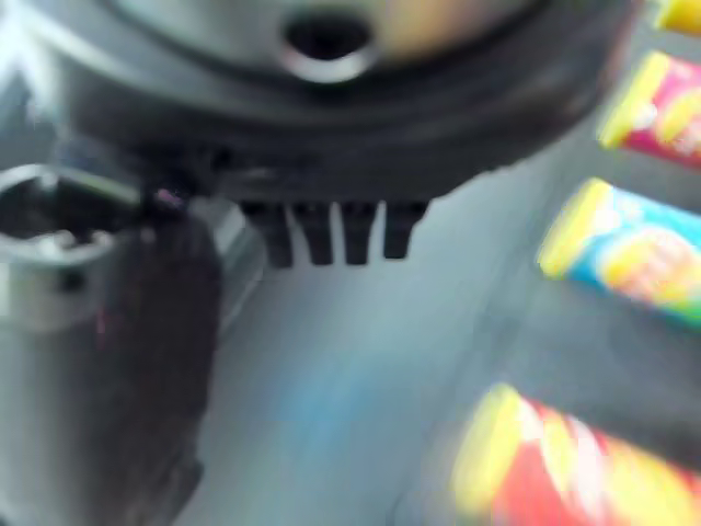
The depth of point (547, 388) is 339 mm.
Along the camera's viewing axis, point (66, 330) is 65 mm out.
The photo places point (571, 320) at a depth of 359 mm.
Of point (435, 460) and point (362, 65), the lower depth value goes to point (362, 65).
From where the picture was taken, point (563, 71) is about 46 mm away.
